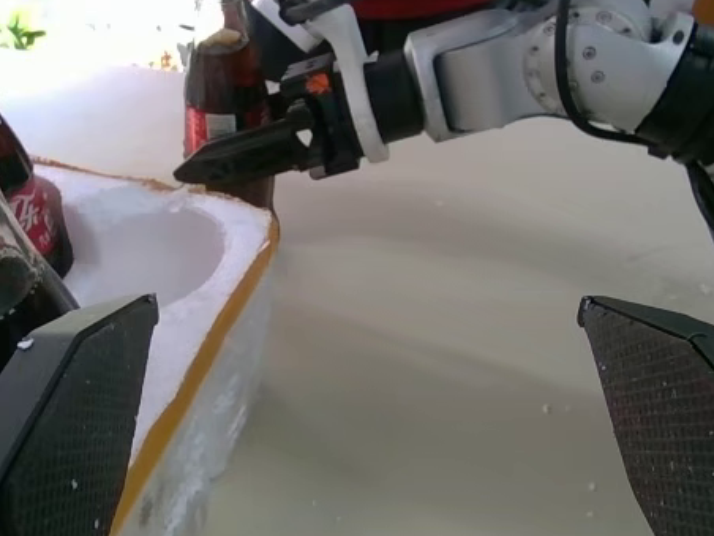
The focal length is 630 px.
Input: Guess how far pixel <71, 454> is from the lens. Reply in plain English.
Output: The distance from the camera to pixel <71, 454> is 2.6 inches.
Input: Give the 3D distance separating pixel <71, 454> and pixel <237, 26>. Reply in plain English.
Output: Measured point to point, pixel <71, 454> and pixel <237, 26> are 11.1 inches apart.
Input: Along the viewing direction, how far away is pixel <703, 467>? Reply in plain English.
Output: From where the picture was taken, pixel <703, 467> is about 2.9 inches away.
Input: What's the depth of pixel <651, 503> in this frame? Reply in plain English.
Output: Pixel <651, 503> appears at a camera distance of 3.3 inches.
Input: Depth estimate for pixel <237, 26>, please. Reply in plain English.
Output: From the lens, pixel <237, 26> is about 12.2 inches away.
